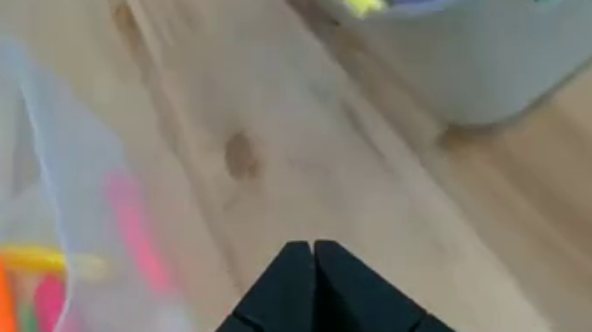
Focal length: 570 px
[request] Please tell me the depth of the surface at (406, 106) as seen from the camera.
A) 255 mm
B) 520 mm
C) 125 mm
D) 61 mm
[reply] A
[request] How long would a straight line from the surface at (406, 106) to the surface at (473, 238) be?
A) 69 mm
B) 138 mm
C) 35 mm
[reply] A
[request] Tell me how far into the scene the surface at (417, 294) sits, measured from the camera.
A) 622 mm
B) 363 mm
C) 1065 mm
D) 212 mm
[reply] D
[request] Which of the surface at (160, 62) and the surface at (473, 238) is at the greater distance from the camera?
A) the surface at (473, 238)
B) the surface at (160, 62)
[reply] B
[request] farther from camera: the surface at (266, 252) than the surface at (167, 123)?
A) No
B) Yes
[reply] A
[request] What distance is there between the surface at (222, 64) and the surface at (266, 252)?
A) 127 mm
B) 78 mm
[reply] A
